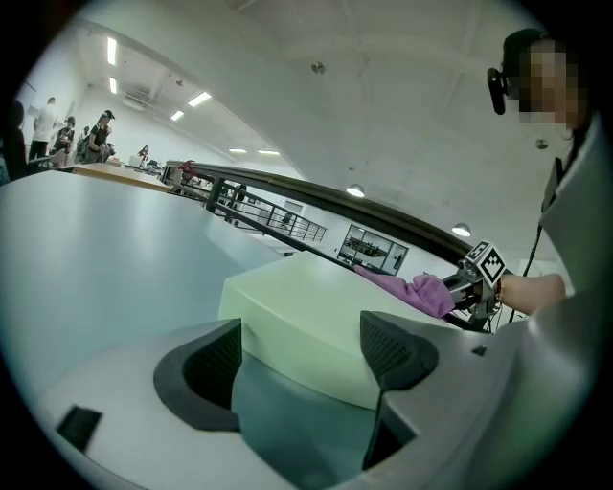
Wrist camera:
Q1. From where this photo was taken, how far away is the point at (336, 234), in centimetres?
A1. Depth: 672.4 centimetres.

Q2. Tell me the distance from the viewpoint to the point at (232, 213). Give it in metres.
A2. Somewhere near 0.699 metres.

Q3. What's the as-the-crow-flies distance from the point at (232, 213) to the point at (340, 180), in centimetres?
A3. Somewhere around 511.4 centimetres.

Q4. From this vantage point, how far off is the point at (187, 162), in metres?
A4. It's 0.928 metres away.

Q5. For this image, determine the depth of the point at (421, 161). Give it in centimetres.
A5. Depth: 261.0 centimetres.

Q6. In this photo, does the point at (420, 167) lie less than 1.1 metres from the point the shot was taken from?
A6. Nope

